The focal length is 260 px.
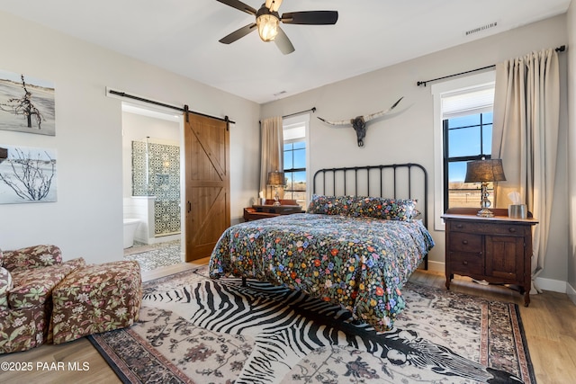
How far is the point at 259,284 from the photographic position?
119 inches

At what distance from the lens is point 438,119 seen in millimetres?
3371

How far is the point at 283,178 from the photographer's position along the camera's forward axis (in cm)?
471

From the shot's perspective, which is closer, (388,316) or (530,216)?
(388,316)

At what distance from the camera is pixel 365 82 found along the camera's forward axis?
157 inches

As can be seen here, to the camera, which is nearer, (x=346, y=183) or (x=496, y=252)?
(x=496, y=252)

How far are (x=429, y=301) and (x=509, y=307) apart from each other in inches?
25.9

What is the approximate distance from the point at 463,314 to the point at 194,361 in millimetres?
2194

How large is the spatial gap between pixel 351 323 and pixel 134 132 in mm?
5694

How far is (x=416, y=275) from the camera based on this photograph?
10.7 feet

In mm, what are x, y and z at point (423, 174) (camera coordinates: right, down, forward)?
(1849, -233, 3492)

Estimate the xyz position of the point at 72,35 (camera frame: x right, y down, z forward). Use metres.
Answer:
(-2.49, -1.81, 2.95)

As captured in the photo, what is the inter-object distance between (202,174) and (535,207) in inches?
171

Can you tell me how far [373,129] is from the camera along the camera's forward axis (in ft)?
12.8

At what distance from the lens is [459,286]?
2850 millimetres

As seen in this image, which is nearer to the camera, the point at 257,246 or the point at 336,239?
the point at 336,239

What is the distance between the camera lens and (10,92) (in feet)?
8.48

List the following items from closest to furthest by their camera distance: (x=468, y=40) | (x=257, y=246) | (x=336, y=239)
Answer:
(x=336, y=239) → (x=257, y=246) → (x=468, y=40)

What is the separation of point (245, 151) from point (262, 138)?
0.46 meters

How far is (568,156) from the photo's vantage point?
2578 mm

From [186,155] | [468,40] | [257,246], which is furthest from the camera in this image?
[186,155]

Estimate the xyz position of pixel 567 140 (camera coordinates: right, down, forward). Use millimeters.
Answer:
(2841, -522, 2602)

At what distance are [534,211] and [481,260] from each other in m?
0.81
